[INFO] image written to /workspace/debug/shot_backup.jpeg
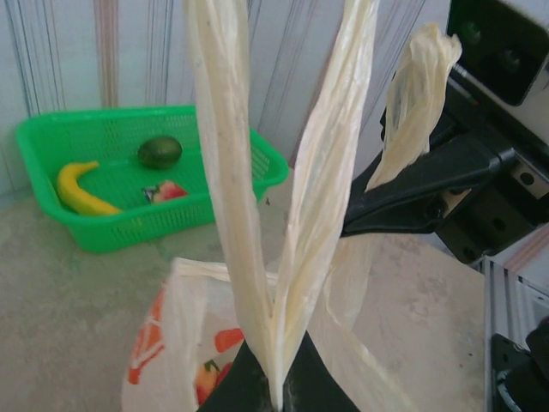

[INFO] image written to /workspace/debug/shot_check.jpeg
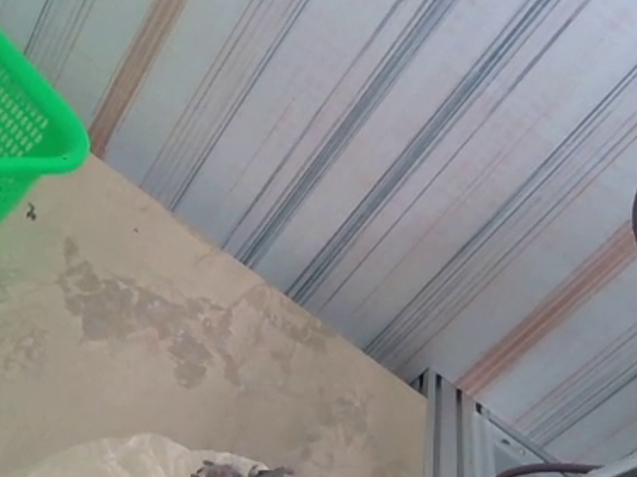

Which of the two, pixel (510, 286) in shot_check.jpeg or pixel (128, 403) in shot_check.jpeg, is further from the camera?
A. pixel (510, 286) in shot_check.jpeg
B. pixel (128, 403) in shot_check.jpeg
A
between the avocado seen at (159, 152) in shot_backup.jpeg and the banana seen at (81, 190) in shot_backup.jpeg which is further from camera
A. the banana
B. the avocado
B
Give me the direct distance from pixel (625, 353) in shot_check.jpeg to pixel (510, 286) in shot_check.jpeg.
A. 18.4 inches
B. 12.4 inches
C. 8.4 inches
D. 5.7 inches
D
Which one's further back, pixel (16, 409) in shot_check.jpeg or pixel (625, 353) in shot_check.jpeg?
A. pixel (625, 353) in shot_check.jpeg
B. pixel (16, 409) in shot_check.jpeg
A
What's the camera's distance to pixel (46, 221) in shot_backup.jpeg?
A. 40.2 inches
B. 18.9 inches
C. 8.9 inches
B
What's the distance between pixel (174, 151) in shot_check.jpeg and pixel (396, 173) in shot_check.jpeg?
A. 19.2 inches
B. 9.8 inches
B
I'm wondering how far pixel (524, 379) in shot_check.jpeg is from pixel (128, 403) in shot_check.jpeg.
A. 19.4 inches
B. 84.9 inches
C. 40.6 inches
A
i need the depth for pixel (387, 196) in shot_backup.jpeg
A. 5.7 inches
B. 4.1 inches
A
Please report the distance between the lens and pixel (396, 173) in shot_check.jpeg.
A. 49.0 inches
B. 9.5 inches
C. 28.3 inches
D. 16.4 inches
C
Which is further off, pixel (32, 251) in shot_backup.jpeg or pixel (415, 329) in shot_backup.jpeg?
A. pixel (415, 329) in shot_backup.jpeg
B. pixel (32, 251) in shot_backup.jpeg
A
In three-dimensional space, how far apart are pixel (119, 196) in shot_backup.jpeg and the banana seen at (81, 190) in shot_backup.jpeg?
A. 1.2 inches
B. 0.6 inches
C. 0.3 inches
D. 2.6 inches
D
